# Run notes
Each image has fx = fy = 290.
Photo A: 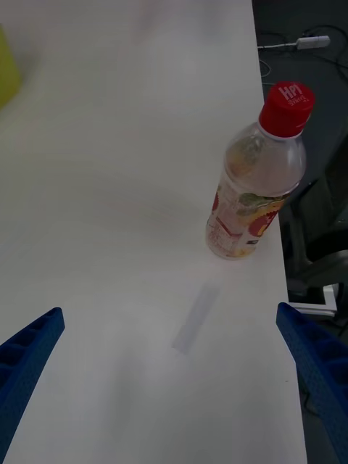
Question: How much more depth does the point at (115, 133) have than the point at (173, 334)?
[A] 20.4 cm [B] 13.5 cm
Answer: B

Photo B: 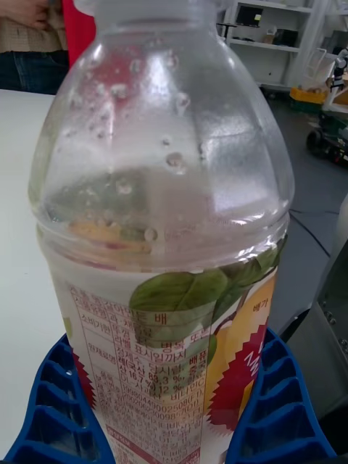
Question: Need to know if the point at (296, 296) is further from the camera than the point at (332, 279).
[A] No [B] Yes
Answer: B

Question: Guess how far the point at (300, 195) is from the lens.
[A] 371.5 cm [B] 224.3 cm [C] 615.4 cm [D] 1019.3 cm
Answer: B

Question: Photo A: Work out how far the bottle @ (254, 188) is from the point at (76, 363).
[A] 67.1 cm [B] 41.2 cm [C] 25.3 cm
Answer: C

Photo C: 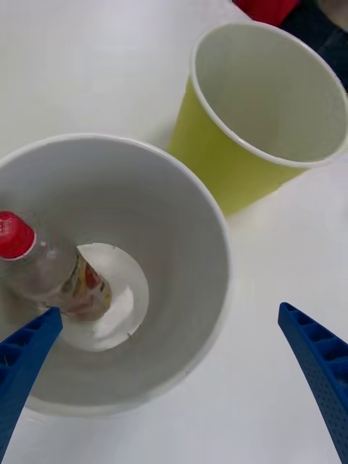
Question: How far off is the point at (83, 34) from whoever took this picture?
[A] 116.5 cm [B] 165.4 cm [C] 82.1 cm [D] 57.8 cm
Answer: D

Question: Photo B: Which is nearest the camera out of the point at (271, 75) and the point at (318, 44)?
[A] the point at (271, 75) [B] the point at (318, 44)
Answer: B

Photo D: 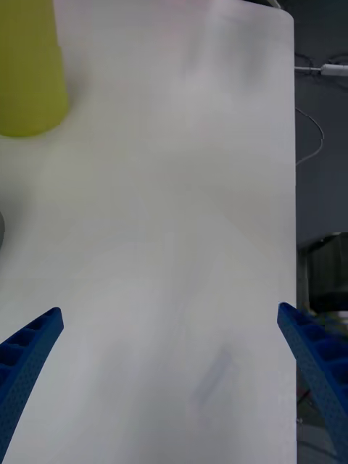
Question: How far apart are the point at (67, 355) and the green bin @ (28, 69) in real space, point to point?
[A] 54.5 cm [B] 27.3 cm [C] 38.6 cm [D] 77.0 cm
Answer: C

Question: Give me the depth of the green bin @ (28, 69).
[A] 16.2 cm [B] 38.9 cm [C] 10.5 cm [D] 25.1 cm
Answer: B

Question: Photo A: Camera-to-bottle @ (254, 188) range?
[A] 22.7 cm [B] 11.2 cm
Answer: A

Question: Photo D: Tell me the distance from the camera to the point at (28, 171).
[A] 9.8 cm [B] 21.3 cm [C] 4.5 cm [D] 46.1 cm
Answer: D

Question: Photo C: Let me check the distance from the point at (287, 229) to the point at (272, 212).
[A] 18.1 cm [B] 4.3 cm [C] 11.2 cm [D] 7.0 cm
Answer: B

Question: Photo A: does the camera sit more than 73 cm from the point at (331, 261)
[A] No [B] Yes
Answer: A

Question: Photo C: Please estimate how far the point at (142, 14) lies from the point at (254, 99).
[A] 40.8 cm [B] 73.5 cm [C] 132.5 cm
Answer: A

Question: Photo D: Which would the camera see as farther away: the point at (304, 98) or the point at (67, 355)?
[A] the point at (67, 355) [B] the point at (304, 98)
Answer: B

